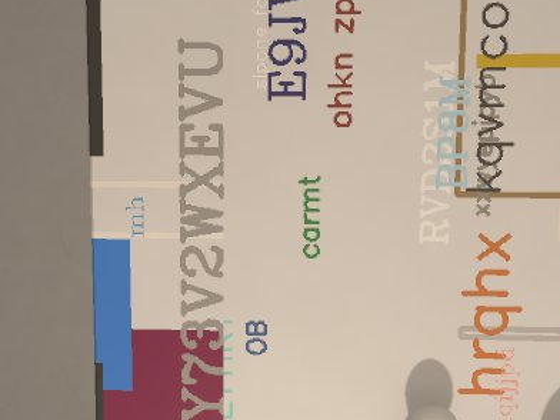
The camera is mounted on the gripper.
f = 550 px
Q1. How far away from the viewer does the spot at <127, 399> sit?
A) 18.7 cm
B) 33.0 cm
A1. B)

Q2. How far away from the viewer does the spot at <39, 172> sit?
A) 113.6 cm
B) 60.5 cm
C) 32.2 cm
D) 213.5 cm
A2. A)

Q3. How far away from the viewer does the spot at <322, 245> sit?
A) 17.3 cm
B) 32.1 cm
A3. B)

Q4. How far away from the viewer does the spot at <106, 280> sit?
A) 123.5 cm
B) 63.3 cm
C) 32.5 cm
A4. C)

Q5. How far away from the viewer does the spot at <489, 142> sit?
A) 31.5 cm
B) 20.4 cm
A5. A)

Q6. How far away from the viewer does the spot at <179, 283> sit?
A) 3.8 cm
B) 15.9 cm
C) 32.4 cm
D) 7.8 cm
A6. C)

